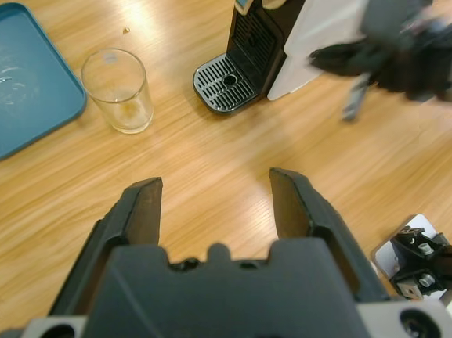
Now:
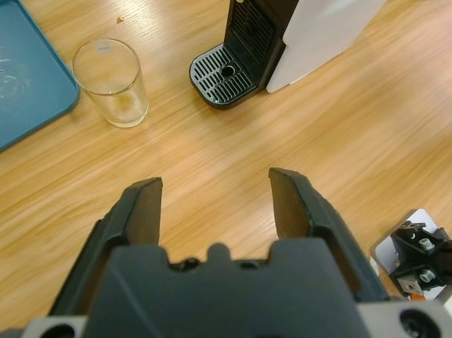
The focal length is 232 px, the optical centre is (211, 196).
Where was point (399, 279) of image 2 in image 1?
[399, 284]
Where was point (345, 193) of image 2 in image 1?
[344, 198]
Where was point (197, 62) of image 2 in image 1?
[200, 71]
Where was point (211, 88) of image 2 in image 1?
[213, 95]
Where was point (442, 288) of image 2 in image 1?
[442, 292]
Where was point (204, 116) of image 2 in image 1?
[207, 123]
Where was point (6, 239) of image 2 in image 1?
[13, 241]
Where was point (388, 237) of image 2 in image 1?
[387, 242]
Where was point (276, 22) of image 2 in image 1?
[278, 33]
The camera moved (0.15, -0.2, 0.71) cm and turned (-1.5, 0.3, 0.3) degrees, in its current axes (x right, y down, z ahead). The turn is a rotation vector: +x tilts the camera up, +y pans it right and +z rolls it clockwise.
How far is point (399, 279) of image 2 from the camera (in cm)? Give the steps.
Match in image 1: (399, 284)
Lens distortion: small
With the camera's turn undone = (399, 284) rotated by (1.5, -0.3, -0.3) degrees = (396, 276)
Disparity in x = 396 - 399 = -3 px, too small to triangulate
Depth: about 31.5 cm
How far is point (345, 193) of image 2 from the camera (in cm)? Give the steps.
Match in image 1: (344, 198)
Lens distortion: small
With the camera's turn undone = (344, 198) rotated by (1.5, -0.3, -0.3) degrees = (342, 191)
Disparity in x = 342 - 345 = -3 px, too small to triangulate
Depth: about 34.2 cm
